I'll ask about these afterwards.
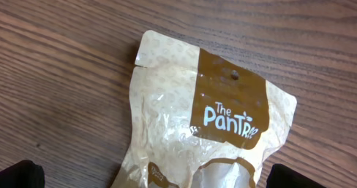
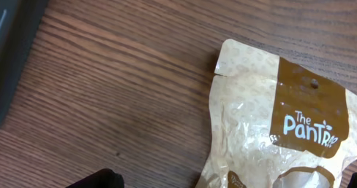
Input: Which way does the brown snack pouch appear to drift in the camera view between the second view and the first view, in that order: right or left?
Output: Left.
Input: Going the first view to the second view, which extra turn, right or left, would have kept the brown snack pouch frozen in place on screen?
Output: Right.
